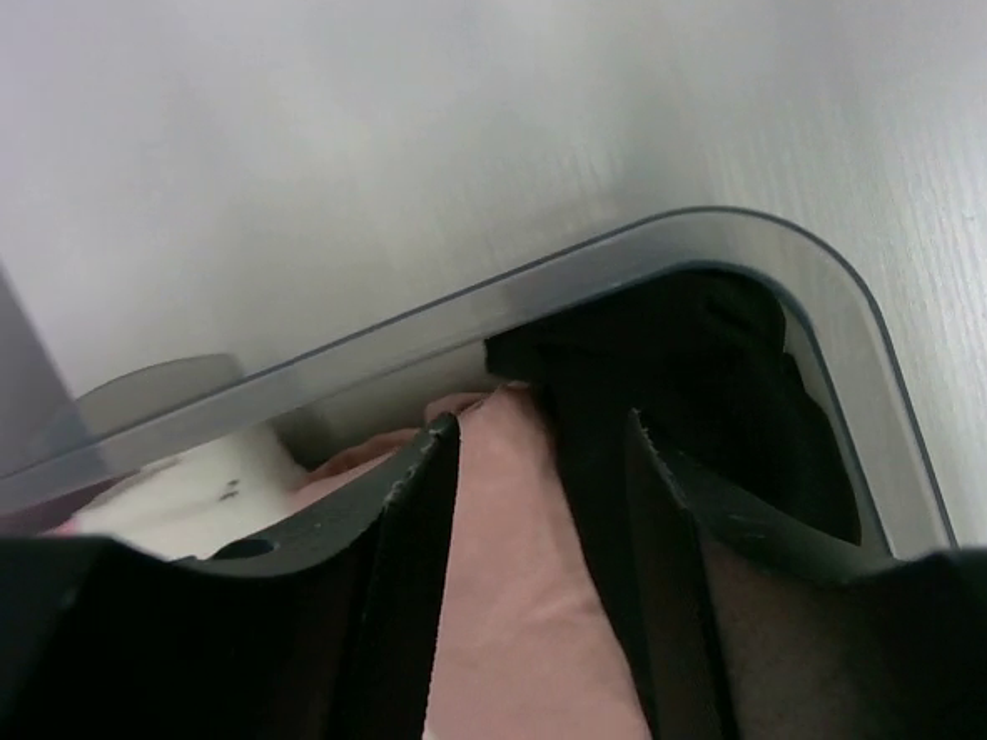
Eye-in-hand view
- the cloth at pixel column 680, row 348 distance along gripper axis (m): 0.053
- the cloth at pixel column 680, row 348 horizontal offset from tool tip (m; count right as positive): 0.046
